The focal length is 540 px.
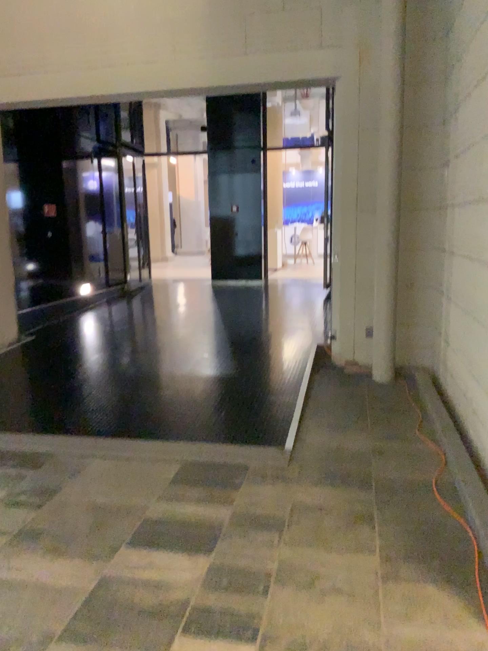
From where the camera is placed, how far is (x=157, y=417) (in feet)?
13.5

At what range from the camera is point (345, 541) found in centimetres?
266

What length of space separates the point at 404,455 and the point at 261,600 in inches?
68.4

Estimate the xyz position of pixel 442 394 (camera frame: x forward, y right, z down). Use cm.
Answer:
(467, 171, 65)

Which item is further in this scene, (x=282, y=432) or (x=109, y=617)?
(x=282, y=432)

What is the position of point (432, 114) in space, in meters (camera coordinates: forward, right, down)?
(4.65, 1.62, -1.74)

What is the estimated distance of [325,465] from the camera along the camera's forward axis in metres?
3.47

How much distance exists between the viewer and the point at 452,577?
2.41 metres

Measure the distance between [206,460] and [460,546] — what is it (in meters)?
1.56

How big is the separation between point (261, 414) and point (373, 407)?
3.42 feet

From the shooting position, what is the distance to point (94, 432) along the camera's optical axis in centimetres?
407

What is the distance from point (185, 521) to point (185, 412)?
142 centimetres

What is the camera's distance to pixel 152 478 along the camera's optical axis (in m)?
3.25

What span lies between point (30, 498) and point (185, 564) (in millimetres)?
1134

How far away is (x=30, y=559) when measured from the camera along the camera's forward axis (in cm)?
259

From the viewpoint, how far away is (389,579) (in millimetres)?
2379

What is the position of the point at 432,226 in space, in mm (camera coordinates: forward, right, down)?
(4906, 1705, -829)

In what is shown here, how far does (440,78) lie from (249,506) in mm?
3660

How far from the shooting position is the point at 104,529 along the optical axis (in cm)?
271
